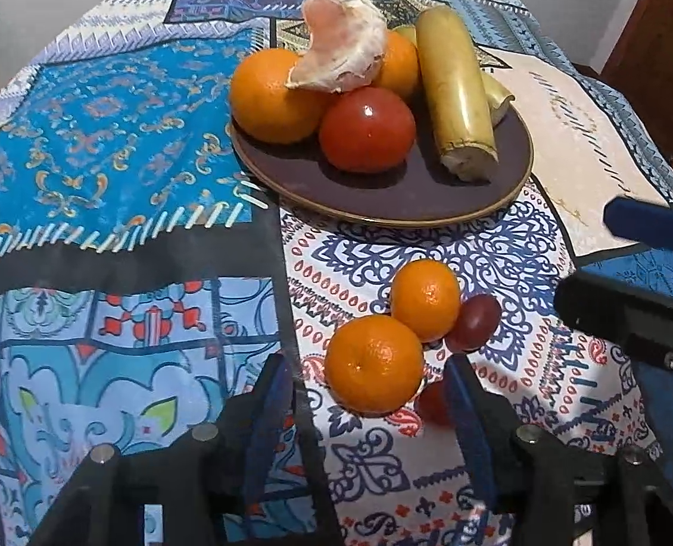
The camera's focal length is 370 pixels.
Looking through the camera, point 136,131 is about 204 millimeters away.
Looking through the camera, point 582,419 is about 130 millimeters away.
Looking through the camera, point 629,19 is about 1128 millimeters away.
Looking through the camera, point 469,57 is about 177 millimeters away.
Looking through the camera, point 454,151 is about 175 millimeters away.
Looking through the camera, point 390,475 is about 119 millimeters away.
